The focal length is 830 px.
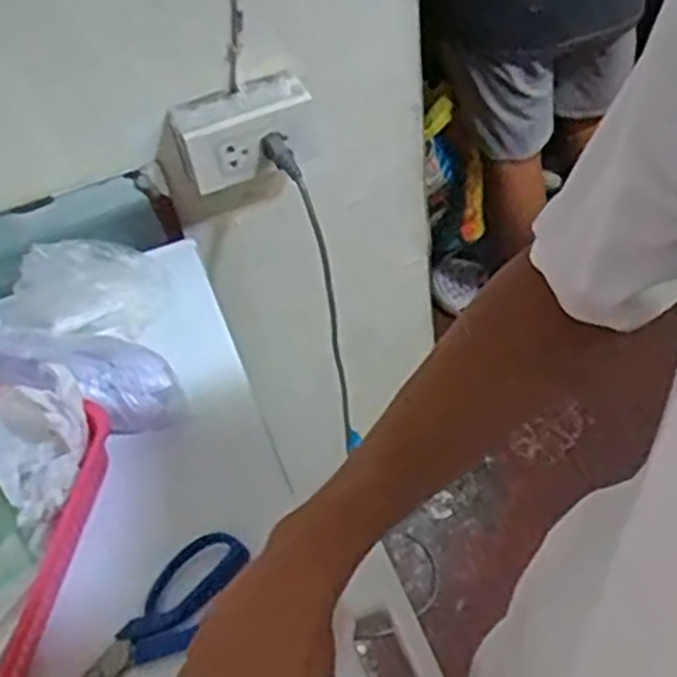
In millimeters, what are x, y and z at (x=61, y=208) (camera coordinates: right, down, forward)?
(-257, -121, 788)

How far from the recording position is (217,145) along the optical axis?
738 mm

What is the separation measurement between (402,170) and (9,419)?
1.641ft

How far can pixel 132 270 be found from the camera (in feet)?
2.439

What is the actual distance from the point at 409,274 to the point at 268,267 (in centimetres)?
20.5

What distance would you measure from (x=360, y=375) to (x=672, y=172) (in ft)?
2.658

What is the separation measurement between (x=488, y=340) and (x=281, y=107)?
379mm

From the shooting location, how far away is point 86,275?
0.704 meters

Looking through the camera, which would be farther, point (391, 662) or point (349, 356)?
point (349, 356)

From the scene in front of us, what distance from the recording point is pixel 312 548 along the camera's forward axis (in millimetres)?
421

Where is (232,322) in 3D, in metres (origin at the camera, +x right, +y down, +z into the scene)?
(-0.122, -0.019, 0.971)

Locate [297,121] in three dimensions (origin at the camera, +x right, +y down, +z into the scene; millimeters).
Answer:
(-38, -199, 764)

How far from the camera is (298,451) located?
3.756ft

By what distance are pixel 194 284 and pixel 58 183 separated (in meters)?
0.332

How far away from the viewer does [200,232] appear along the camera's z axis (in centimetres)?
84.4

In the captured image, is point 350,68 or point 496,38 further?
point 496,38

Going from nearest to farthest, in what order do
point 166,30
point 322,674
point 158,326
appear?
point 322,674, point 158,326, point 166,30

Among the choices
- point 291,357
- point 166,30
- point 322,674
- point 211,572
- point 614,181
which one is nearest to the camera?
point 614,181

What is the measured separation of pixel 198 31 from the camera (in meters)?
0.893

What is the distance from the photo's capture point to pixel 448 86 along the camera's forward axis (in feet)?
4.503

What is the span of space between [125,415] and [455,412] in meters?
0.315

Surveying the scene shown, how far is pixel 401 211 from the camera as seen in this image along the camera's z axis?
3.177 ft

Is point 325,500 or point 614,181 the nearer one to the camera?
point 614,181
